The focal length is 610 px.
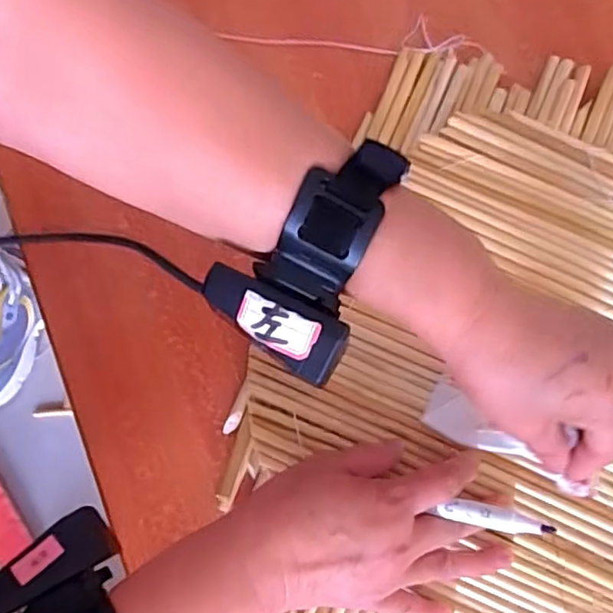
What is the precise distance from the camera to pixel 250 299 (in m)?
0.280

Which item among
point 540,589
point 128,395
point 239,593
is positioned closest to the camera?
point 239,593

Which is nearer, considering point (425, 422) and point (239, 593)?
point (239, 593)

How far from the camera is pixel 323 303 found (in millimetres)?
282

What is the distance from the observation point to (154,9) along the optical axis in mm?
254

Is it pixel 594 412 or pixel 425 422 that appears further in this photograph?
pixel 425 422

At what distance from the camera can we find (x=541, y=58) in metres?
0.489

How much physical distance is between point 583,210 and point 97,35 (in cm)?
31.1

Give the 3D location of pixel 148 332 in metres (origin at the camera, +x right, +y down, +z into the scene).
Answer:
(-0.109, 0.022, 0.432)

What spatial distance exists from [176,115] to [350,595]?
0.238 meters

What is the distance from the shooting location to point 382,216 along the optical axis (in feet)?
0.876

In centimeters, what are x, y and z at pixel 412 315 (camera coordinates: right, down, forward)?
(4.8, 0.6, 27.6)

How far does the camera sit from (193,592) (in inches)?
10.48

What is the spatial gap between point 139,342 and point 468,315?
247 mm

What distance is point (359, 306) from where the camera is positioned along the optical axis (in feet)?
1.324

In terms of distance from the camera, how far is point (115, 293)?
1.451ft

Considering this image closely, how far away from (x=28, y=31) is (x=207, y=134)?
0.067 m

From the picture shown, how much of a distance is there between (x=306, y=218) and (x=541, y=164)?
23.7 cm

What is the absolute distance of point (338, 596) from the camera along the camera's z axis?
296mm

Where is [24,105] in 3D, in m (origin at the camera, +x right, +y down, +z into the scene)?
(-0.106, -0.072, 0.255)

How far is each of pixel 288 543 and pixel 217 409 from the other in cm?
14.2

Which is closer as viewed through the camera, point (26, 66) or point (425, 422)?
point (26, 66)

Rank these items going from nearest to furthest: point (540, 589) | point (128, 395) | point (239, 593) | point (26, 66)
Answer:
point (26, 66), point (239, 593), point (540, 589), point (128, 395)
